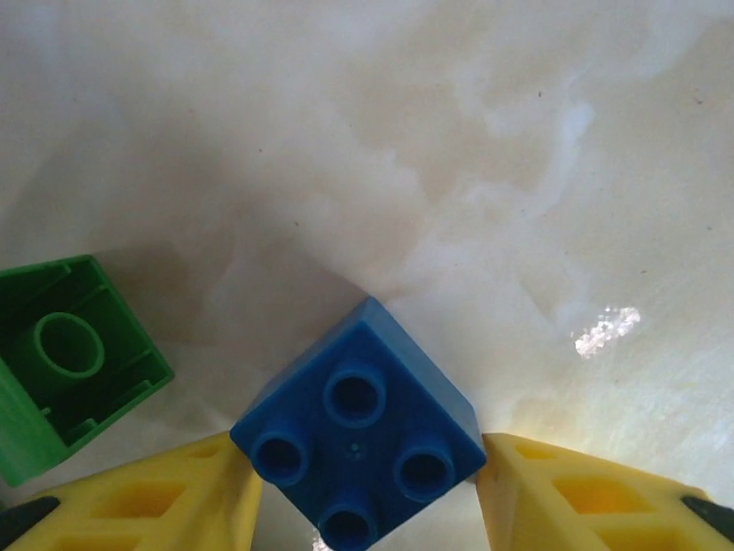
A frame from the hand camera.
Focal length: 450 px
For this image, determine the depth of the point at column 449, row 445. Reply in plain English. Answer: About 7.2 cm.
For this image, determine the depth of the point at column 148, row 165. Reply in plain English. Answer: About 8.9 cm.
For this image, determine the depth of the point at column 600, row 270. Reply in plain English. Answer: About 8.4 cm.
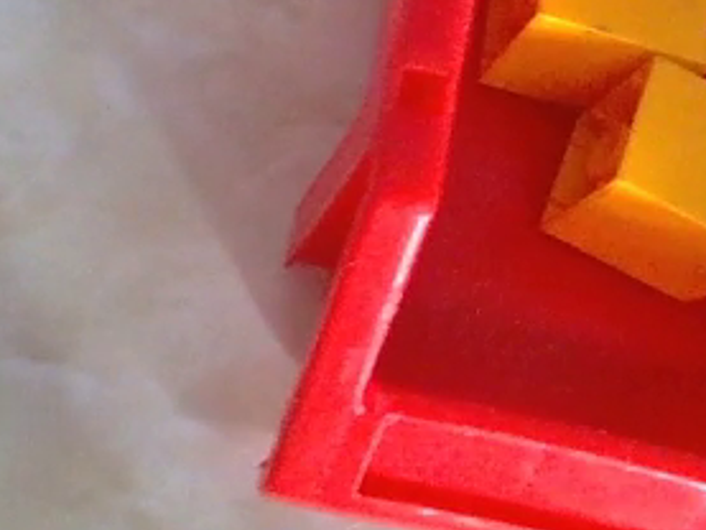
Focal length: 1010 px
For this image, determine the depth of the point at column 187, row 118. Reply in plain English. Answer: About 22.2 cm.
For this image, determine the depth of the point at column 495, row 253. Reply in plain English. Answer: About 23.0 cm.
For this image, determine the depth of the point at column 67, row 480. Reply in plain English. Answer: About 19.4 cm.
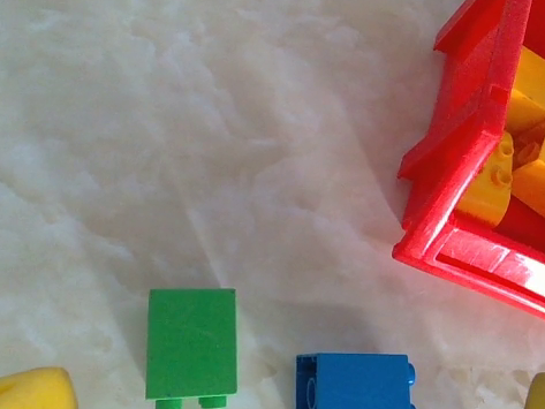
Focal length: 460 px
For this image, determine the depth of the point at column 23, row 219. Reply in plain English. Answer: About 19.5 cm.
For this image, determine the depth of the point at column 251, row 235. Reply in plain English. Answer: About 21.3 cm.
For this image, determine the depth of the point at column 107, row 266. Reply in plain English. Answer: About 19.5 cm.
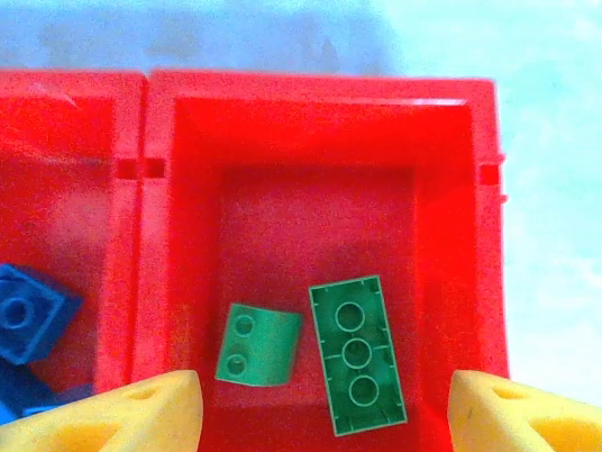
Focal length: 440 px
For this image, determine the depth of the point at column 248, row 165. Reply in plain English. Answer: About 22.0 cm.
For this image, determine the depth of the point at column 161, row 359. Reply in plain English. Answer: About 13.8 cm.
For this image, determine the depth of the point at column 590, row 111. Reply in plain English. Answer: About 22.9 cm.
